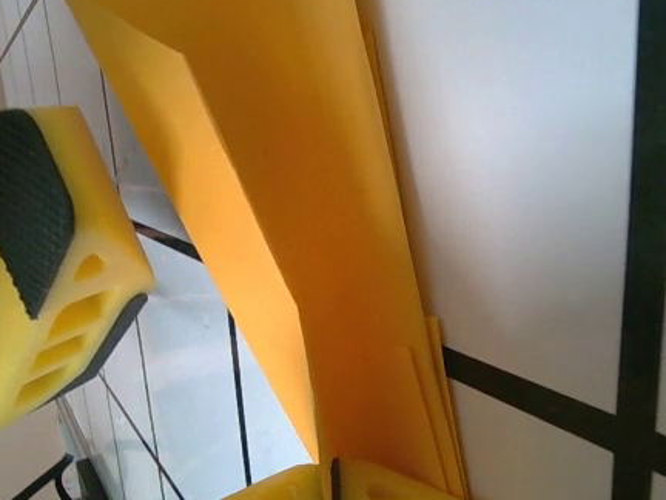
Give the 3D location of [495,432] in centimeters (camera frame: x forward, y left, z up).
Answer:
(7.3, -2.0, -2.2)

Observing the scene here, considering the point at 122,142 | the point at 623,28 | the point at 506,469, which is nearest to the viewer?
the point at 623,28

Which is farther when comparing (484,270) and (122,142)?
(122,142)

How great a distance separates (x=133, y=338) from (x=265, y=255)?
182 mm

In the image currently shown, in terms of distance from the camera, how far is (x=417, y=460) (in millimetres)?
81

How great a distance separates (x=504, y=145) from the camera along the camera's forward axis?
6.5 cm

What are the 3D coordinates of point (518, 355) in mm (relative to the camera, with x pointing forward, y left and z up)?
(68, -21, -12)

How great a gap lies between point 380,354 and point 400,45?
0.129ft

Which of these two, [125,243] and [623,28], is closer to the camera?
[623,28]

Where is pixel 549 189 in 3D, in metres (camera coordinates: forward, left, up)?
(0.061, -0.021, 0.006)

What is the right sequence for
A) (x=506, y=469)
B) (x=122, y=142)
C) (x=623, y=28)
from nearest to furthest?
(x=623, y=28), (x=506, y=469), (x=122, y=142)

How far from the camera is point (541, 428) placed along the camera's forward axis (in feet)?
0.22

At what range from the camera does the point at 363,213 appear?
0.08m

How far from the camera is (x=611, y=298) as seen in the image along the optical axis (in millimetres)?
57

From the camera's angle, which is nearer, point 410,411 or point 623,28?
point 623,28

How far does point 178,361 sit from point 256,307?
0.353 feet

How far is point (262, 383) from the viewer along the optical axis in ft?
0.44

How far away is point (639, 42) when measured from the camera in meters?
0.05

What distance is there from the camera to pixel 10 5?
40.0 centimetres

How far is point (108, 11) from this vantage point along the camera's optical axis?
80 millimetres

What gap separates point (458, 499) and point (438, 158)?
44mm

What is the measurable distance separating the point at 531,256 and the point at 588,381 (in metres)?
0.01

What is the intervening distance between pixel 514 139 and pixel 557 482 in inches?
1.46
